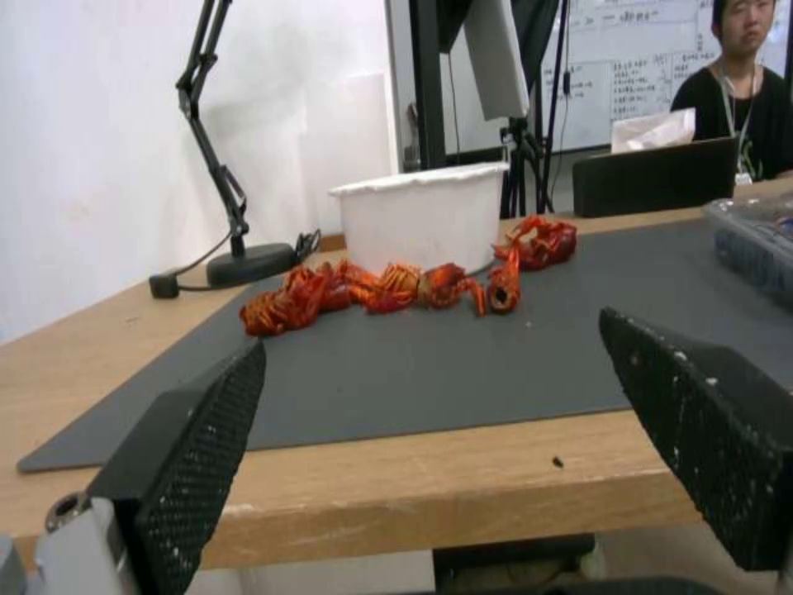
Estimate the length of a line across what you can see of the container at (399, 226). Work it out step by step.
Actual span ≈ 17.6 cm
Edge pixels: (344, 233), (498, 215)
Apparent span = √((498 - 344)² + (233 - 215)²) = 155 px
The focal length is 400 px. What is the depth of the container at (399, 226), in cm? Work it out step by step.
Distance = focal length · actual span / apparent span = 400 · 17.6 / 155 = 45.4 cm
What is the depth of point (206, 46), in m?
0.622
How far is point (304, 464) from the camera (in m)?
0.205
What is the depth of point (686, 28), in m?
2.307
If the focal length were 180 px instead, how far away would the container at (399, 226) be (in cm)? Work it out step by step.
Distance = focal length · actual span / apparent span = 180 · 17.6 / 155 = 20.4 cm
